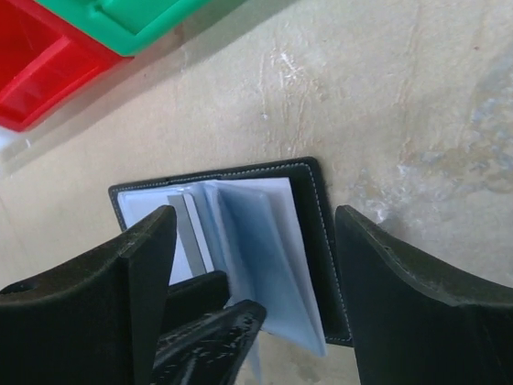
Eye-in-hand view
Measured from the fingertips, the card holder at pixel [301, 170] is 5.1 cm away.
